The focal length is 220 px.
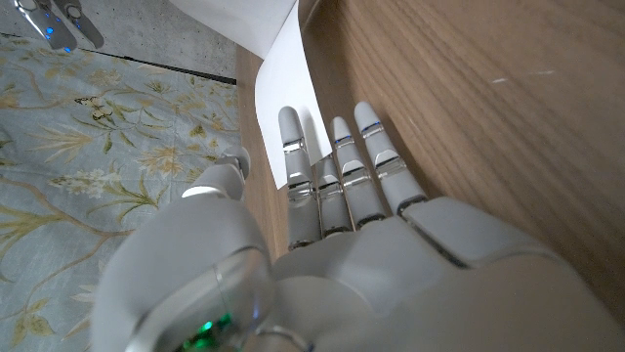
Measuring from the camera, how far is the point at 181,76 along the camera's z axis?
750 millimetres

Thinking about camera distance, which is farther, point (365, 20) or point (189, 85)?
point (189, 85)

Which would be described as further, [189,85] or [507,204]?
[189,85]

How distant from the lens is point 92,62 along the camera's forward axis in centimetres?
63.6

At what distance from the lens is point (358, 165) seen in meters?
0.125

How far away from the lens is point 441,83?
0.147 m

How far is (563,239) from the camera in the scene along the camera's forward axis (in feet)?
0.313

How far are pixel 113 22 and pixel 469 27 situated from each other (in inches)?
39.71

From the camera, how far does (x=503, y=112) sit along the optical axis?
11.7cm

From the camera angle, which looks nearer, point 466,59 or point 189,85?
point 466,59

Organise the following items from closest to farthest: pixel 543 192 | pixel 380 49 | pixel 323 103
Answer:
pixel 543 192
pixel 380 49
pixel 323 103

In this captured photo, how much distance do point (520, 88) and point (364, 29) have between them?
0.495 ft

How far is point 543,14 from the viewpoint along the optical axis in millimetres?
106

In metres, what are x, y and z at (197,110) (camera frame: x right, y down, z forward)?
(-0.349, -0.205, 0.690)

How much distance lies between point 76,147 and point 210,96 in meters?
0.379

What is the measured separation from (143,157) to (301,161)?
570mm

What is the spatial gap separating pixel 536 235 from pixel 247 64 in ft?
2.381

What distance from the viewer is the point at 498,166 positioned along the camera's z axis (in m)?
0.117

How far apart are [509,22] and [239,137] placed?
669mm

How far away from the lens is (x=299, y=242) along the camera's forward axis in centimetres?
10.1

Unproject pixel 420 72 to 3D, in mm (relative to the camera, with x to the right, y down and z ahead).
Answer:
(83, -74, 161)

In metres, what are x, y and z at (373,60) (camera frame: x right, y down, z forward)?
(0.061, -0.104, 0.203)

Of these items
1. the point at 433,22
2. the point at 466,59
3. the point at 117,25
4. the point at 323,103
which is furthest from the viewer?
the point at 117,25
